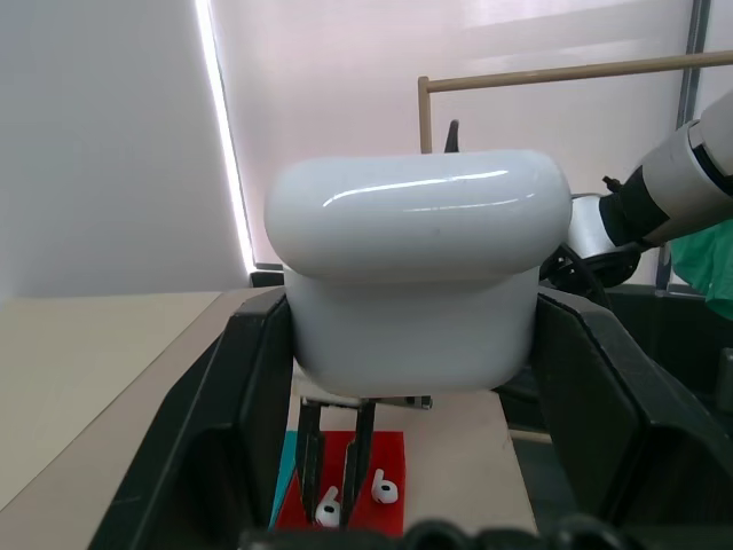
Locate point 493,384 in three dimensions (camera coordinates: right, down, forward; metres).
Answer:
(0.026, 0.022, 0.091)

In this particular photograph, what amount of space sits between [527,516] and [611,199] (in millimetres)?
231

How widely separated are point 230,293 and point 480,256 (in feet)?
2.30

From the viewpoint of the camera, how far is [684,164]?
0.28 metres

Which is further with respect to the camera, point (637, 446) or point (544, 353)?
point (544, 353)

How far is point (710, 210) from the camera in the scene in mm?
277

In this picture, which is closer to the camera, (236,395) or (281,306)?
(236,395)

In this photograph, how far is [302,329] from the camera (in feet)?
0.30

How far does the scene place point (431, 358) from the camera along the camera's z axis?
9.0 cm

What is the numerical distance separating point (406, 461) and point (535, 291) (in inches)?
11.37

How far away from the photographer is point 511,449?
1.132 feet

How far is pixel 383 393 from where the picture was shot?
9.5 centimetres

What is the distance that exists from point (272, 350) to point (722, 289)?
1011mm

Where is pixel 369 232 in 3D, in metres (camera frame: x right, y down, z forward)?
(0.001, -0.007, 0.073)

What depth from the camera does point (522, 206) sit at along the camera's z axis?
0.07 m

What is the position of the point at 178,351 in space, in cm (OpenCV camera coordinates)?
(-23.4, 9.2, 56.2)

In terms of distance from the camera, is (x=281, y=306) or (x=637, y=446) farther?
(x=281, y=306)

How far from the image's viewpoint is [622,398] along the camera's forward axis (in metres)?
0.06

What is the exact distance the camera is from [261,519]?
0.07m

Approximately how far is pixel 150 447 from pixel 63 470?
0.40m
